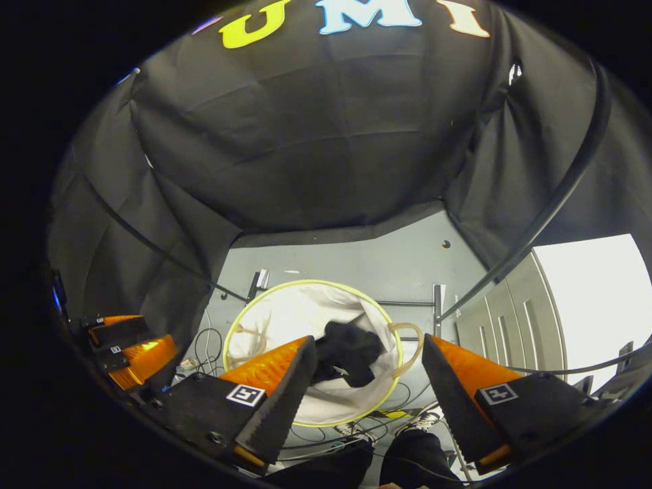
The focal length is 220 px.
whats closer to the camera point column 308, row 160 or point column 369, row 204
point column 308, row 160

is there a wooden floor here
no

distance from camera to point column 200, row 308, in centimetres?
100.1 cm

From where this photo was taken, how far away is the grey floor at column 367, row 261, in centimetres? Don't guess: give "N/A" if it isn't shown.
106.5 cm

